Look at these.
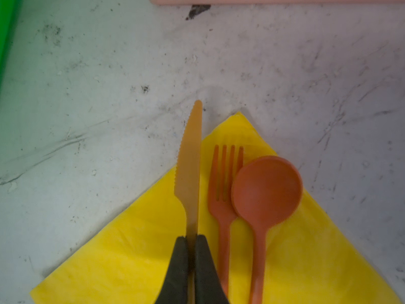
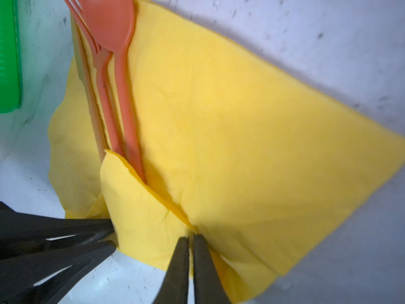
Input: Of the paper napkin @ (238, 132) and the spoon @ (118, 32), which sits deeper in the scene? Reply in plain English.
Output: Farther: the spoon
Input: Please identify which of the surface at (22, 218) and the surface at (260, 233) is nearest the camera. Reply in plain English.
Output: Closer: the surface at (260, 233)
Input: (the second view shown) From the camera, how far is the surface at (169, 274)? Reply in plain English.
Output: The depth is 0.067 meters.
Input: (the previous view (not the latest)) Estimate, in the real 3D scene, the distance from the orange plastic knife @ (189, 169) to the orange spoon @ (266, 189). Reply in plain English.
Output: approx 0.049 meters
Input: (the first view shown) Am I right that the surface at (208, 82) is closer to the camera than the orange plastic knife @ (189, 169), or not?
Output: no
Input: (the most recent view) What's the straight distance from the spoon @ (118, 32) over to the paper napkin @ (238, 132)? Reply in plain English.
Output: It comes to 0.092 meters.
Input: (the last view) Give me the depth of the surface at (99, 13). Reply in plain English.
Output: I'd estimate 0.098 meters.
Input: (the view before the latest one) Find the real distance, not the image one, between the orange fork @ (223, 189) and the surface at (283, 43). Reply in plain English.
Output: It comes to 0.103 meters.
